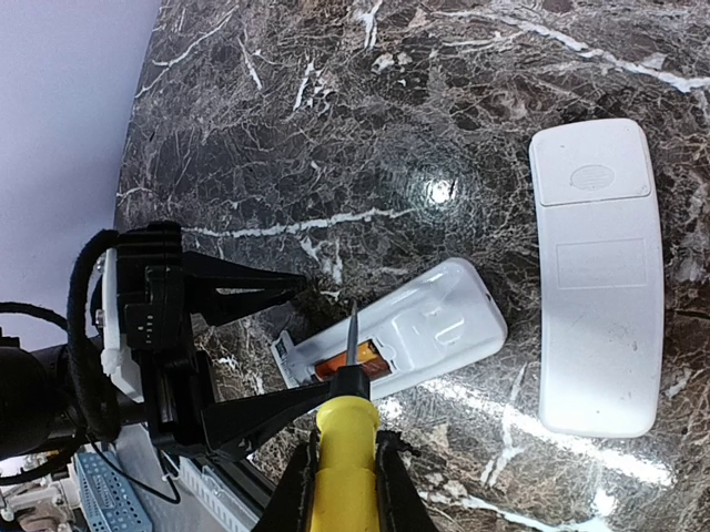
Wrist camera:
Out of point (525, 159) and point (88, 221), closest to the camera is point (525, 159).
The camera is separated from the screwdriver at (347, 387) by eleven centimetres.
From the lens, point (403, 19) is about twenty centimetres away.
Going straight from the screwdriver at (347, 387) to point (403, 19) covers twenty-two centimetres.
